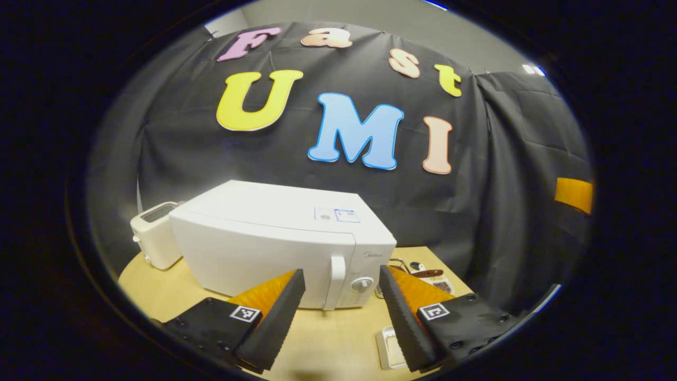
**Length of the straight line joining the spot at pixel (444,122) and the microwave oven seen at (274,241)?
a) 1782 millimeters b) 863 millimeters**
b

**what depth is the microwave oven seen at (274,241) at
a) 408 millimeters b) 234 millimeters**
b

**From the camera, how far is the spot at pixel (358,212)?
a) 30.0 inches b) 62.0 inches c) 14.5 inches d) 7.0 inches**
c

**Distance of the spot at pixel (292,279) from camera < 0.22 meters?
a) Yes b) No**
a

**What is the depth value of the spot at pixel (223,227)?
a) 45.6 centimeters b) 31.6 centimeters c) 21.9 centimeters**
c

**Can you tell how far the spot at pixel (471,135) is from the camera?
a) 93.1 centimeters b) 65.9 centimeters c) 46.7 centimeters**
b

